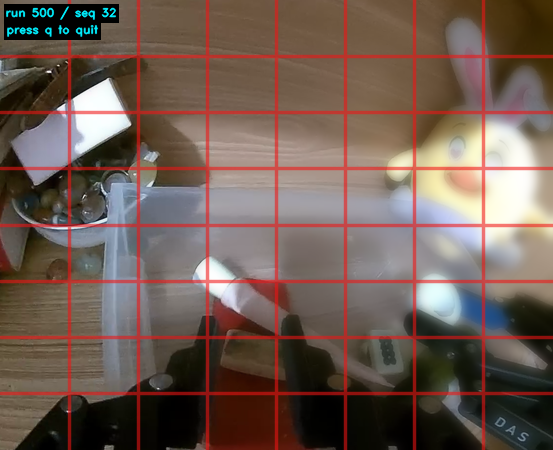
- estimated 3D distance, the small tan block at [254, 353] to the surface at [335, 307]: 9.9 cm
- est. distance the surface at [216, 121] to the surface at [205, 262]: 13.0 cm
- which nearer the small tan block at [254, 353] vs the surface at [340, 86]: the small tan block at [254, 353]
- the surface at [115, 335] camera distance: 9.0 cm
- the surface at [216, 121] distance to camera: 25.1 cm
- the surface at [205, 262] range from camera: 19.2 cm
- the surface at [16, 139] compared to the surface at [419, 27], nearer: the surface at [16, 139]
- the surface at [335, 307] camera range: 23.0 cm
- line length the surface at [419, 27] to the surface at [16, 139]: 35.0 cm
